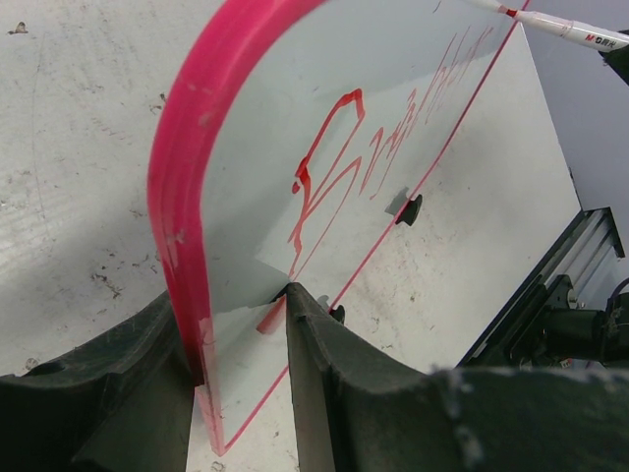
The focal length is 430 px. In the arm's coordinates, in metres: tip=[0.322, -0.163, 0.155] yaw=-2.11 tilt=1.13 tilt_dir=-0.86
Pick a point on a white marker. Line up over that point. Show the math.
White marker: at (602, 39)
Where the gripper would land: (123, 294)
Gap right in the image ≈ 0.188 m
Gap up in the image ≈ 0.136 m
Image right, in the arm's axes = (cos(yaw), sin(yaw)) = (cos(-2.11), sin(-2.11)) = (-0.513, -0.858)
Image up, in the arm's axes = (-sin(yaw), cos(yaw)) = (0.858, -0.513)
Move = gap right × image right + gap up × image up = 0.188 × (-0.513, -0.858) + 0.136 × (0.858, -0.513) = (0.020, -0.231) m
Goal = tip + move = (0.322, -0.163) + (0.020, -0.231) = (0.342, -0.394) m
Length of the move = √(0.020² + (-0.231)²) = 0.232 m
Lined up before moving (within 0.02 m)? 0.232 ≥ 0.02, so no
